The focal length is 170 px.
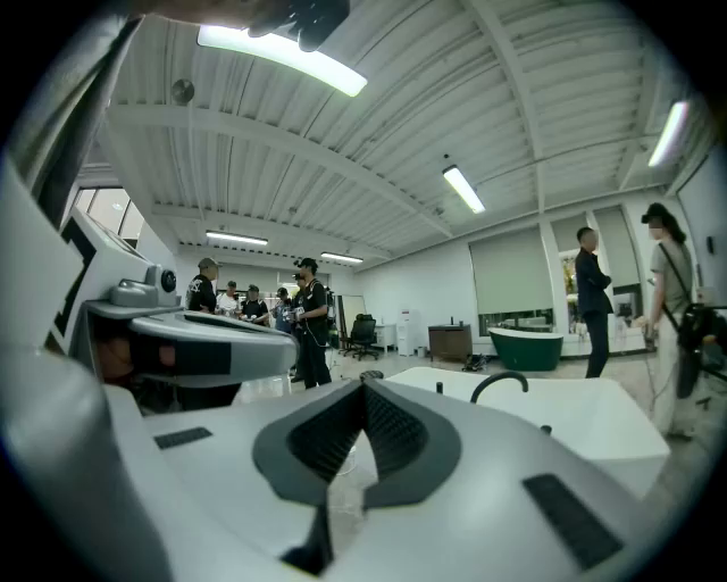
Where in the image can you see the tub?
(592, 416)

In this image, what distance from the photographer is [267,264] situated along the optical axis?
4.46 meters

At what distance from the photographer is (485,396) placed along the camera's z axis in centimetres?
89.2

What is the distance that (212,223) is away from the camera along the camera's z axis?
2281mm

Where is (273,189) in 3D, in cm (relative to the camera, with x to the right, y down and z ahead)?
(-132.1, -151.4, 208.1)

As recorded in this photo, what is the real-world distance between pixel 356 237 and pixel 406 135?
2.54m

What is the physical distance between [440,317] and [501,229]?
2375 millimetres

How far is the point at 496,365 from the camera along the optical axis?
2.46 m

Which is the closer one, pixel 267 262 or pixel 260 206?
pixel 260 206

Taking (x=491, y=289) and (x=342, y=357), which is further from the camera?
(x=342, y=357)

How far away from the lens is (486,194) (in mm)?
2242

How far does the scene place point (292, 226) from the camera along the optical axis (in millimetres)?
3133

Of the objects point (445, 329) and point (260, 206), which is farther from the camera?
point (445, 329)

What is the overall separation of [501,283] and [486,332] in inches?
41.89

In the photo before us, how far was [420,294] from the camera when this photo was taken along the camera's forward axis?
168.40 inches

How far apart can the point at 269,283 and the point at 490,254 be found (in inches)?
219.83

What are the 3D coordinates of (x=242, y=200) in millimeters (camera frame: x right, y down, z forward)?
(-1920, -1468, 2164)

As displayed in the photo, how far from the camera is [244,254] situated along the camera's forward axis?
4074 millimetres
